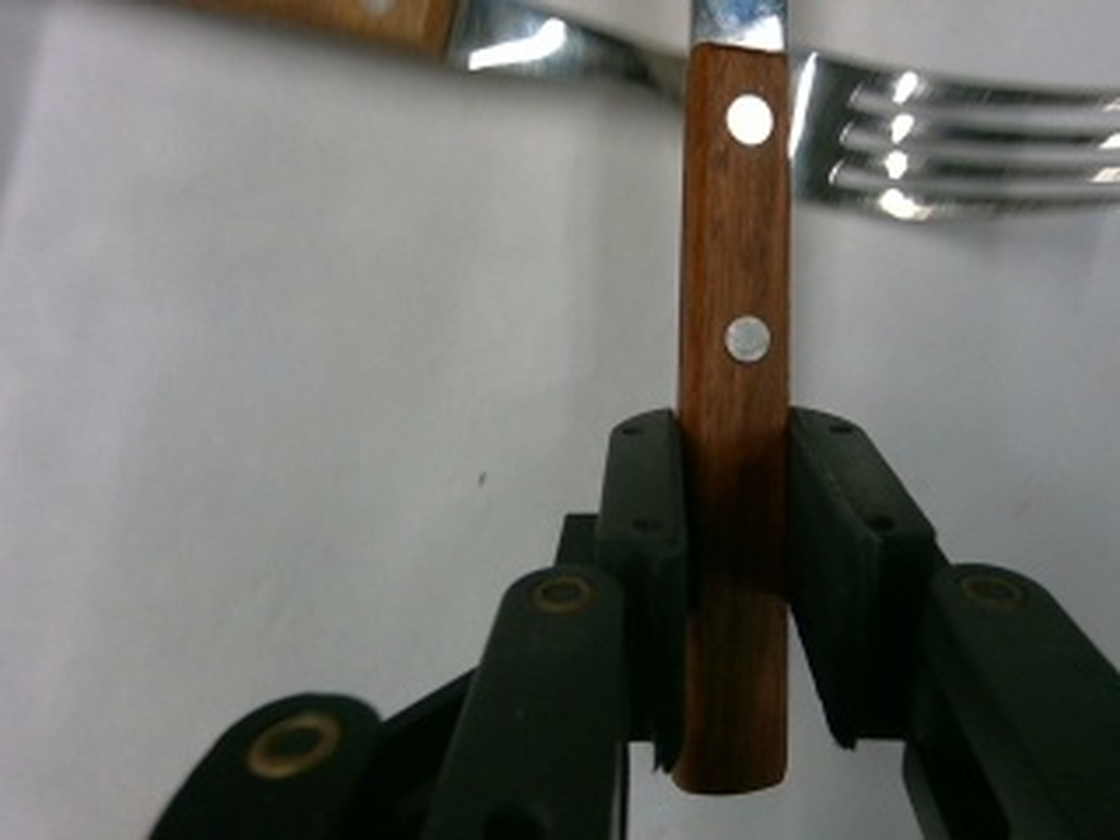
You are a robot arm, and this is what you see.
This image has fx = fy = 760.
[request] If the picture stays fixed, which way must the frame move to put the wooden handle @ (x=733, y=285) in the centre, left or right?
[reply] right
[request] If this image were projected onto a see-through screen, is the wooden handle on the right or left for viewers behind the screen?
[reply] left
